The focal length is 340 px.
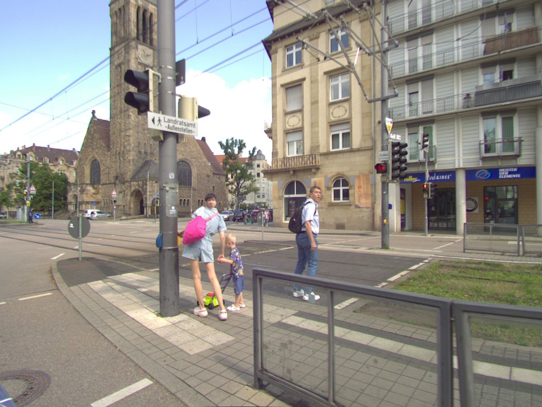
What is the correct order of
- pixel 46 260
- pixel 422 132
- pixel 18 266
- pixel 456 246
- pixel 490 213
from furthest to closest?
pixel 490 213 → pixel 422 132 → pixel 456 246 → pixel 46 260 → pixel 18 266

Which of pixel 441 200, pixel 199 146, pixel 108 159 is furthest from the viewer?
pixel 199 146

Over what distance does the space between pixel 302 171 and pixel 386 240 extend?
11.7m

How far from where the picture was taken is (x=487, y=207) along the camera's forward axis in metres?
23.9

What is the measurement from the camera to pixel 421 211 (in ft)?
84.7

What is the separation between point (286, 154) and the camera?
2798cm

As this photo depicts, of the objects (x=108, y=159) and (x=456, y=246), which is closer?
(x=456, y=246)

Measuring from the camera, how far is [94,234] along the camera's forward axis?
62.3 ft

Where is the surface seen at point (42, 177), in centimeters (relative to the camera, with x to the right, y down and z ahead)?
(-5034, -553, 7068)

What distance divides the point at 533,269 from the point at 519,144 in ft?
47.1

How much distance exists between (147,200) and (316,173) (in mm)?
39803

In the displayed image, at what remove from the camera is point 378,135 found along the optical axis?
2349 cm

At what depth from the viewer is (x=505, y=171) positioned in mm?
20094

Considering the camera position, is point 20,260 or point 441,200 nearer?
point 20,260

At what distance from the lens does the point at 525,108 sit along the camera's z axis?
19.7 metres

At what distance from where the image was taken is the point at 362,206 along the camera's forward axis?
24.1 m

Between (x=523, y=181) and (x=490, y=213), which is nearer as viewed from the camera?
(x=523, y=181)

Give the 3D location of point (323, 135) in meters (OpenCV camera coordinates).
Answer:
(3.89, -4.96, 25.87)

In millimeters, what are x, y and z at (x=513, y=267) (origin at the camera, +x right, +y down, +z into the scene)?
(5873, 1498, 8709)

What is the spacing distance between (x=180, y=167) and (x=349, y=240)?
202ft

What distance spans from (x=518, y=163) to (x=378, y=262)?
17.7m

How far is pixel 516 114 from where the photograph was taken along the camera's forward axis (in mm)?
19814

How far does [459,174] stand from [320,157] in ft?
31.1
